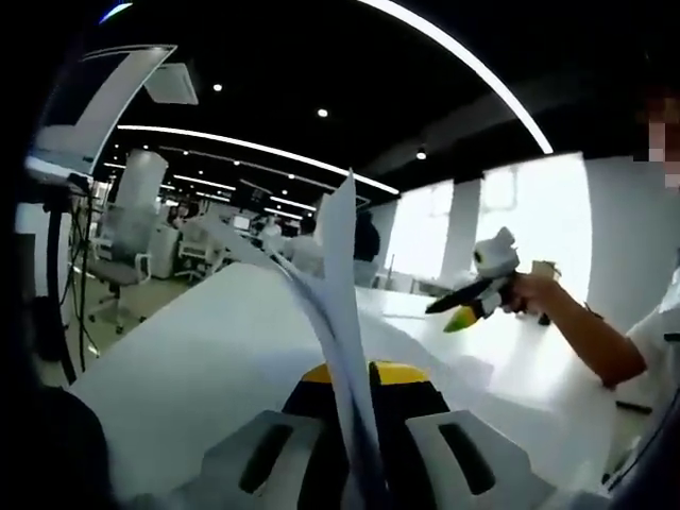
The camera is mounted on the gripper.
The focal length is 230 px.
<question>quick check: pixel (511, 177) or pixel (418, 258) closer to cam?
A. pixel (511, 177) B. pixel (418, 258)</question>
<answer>A.</answer>
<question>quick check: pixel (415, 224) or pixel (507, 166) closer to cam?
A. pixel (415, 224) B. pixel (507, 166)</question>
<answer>B.</answer>
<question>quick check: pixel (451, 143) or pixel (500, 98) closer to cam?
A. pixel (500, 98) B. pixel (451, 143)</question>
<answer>A.</answer>
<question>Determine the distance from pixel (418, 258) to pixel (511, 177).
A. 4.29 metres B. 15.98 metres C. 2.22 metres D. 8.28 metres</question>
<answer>C.</answer>
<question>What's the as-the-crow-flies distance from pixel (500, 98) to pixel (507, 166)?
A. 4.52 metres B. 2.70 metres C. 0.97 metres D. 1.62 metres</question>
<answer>D.</answer>
